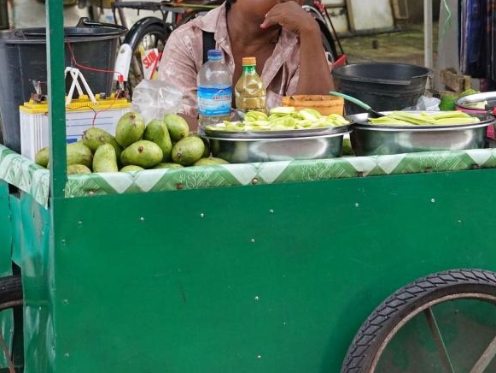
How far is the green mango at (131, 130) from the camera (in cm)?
357.4
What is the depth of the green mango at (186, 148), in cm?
355.1
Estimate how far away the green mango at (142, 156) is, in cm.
350.6
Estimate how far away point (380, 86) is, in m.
4.516
